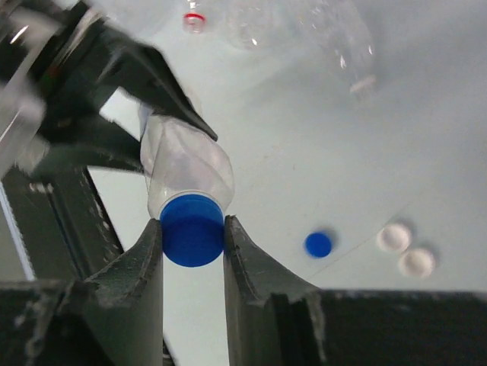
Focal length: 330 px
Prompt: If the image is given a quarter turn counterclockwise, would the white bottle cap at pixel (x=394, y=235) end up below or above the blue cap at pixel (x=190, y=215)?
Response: above

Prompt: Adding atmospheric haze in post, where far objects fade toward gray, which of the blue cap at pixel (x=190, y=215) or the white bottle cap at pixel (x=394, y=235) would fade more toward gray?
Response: the white bottle cap

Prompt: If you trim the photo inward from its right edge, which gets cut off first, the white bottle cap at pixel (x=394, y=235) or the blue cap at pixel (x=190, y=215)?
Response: the white bottle cap

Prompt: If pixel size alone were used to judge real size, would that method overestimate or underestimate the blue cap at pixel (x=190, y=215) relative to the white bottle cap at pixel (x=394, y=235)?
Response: overestimate

